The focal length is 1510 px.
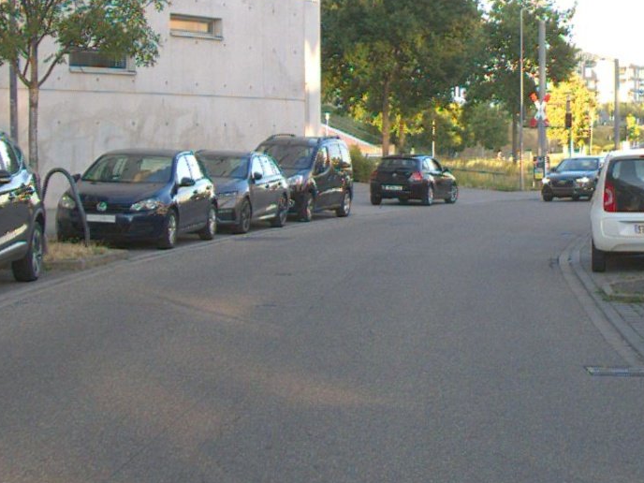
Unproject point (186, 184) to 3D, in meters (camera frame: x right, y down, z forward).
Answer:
(-2.12, -0.86, 24.17)

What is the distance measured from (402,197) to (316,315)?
29.8m

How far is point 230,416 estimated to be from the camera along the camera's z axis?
922cm

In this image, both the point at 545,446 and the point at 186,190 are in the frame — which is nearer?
the point at 545,446

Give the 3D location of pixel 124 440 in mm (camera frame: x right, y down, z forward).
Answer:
(-1059, 1017, 8355)

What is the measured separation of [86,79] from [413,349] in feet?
84.0

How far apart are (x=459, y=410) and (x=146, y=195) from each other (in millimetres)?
14419

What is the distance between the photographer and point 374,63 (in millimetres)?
65370

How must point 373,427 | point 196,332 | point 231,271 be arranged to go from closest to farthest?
point 373,427 → point 196,332 → point 231,271

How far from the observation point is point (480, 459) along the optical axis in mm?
7746

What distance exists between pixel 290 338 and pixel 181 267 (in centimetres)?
769

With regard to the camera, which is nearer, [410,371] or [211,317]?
[410,371]

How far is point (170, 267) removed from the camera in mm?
20287

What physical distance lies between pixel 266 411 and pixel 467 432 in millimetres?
1319

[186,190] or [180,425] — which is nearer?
[180,425]

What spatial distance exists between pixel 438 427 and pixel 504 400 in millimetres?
1215

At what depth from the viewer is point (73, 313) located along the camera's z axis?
1467 centimetres

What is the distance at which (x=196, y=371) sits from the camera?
10.8m

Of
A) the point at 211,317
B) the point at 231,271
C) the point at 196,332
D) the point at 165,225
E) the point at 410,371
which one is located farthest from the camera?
the point at 165,225

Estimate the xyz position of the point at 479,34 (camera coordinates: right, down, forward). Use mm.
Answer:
(7060, -8851, 67109)

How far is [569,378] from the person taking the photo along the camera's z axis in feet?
34.7

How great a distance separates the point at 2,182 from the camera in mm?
15644

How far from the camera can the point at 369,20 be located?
64417mm
